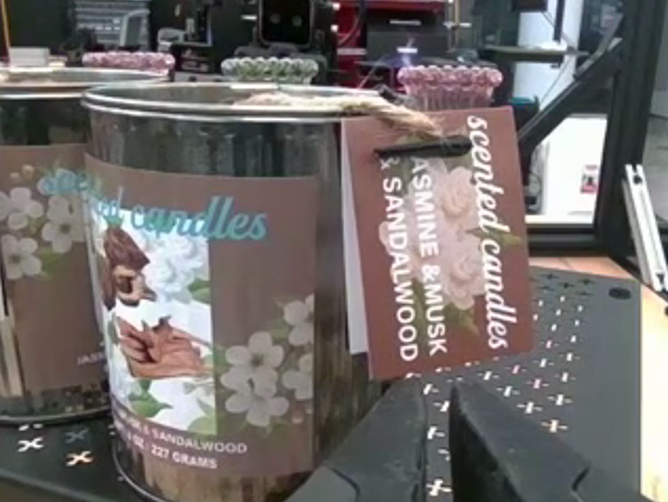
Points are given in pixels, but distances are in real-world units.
Question: Can you estimate how far the point at (x=384, y=121) is from the point at (x=479, y=302)? Write numbers in words.
Answer: four centimetres

Question: Need depth of the point at (x=624, y=256) from the camera. Write numbers in words.
Answer: eighty-one centimetres

Question: Depth-wise, which is further back, the point at (x=15, y=32) or the point at (x=230, y=176)?
Answer: the point at (x=15, y=32)

Question: Estimate depth: the point at (x=601, y=228). Write numbers in words.
Answer: eighty-two centimetres

Question: what is distance of the point at (x=123, y=184) to the camera
Write numbers in words.
Answer: fourteen centimetres

